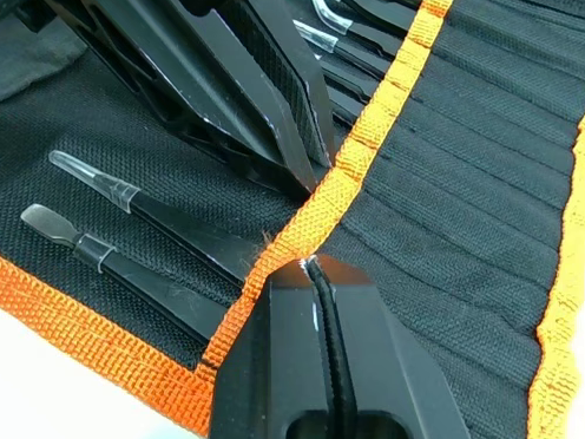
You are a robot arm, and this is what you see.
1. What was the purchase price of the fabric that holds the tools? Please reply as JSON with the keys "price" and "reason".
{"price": null, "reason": "The purchase price cannot be determined from the photo."}
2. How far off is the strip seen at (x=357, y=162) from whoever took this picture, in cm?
12.5 cm
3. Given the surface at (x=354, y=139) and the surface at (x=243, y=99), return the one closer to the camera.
The surface at (x=243, y=99)
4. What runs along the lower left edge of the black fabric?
It is an orange woven trim.
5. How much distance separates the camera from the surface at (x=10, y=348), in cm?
9.4 cm
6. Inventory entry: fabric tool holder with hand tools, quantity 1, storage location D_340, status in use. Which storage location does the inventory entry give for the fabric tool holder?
D_340
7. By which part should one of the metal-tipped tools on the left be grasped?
By its handle.
